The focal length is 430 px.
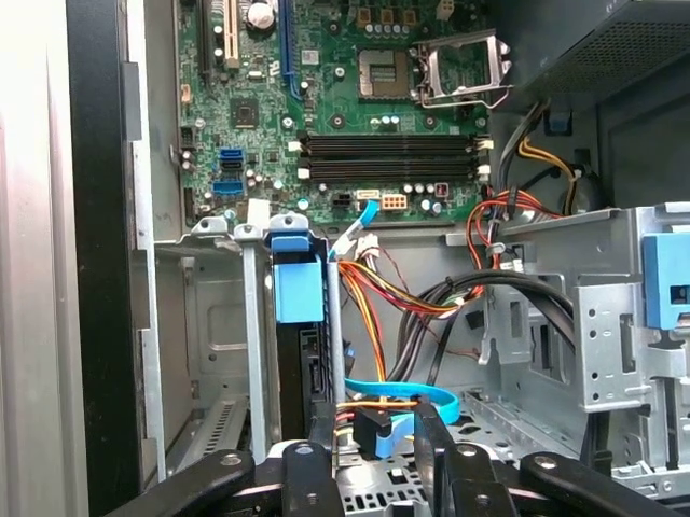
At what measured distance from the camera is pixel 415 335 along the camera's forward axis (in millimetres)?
297

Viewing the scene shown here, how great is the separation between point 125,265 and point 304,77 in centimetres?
23.2

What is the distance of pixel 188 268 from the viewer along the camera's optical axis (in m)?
0.334

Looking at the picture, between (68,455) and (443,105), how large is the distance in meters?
0.400

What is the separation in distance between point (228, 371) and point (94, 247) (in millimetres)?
195

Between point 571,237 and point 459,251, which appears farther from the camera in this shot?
point 459,251

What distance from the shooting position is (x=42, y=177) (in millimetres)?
325

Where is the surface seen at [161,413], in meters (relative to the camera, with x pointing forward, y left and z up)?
(0.172, 0.075, -0.061)

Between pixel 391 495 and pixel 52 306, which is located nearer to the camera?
pixel 391 495

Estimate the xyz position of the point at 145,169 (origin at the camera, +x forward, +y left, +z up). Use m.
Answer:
(0.173, 0.081, 0.038)

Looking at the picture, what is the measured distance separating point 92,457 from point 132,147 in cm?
12.3

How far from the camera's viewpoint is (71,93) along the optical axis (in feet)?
0.537

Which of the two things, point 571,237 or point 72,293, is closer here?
point 571,237

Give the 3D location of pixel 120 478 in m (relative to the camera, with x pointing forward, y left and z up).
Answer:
(0.163, 0.087, -0.083)

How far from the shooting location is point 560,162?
11.99 inches

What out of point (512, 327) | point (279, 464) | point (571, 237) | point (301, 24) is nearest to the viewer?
point (279, 464)

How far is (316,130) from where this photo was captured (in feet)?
1.100

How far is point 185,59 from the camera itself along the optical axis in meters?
0.323

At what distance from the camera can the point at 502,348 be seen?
0.308 meters

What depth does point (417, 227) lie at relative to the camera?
356 mm

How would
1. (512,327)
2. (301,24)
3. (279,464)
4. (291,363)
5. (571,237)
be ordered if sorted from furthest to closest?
(301,24), (512,327), (571,237), (291,363), (279,464)

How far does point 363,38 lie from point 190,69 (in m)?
0.139

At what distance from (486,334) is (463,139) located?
15.7cm
